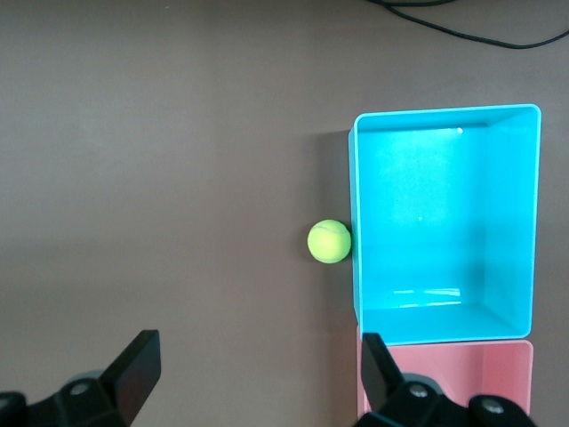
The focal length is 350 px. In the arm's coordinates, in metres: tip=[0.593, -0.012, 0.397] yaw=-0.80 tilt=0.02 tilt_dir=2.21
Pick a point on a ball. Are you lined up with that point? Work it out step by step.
Ball: pixel (329, 241)
Where the gripper would land: (282, 224)
Gap right in the image ≈ 0.071 m
Gap up in the image ≈ -0.020 m
Image right, in the arm's axes = (cos(yaw), sin(yaw)) = (cos(-0.80), sin(-0.80)) = (0.697, -0.717)
Image up, in the arm's axes = (-sin(yaw), cos(yaw)) = (0.717, 0.697)
Move = gap right × image right + gap up × image up = 0.071 × (0.697, -0.717) + (-0.020) × (0.717, 0.697) = (0.035, -0.065) m
Goal = tip + move = (0.593, -0.012) + (0.035, -0.065) = (0.628, -0.077) m
Length of the move = √(0.035² + (-0.065)²) = 0.074 m
Lined up (within 0.02 m)? 0.074 ≥ 0.02, so no
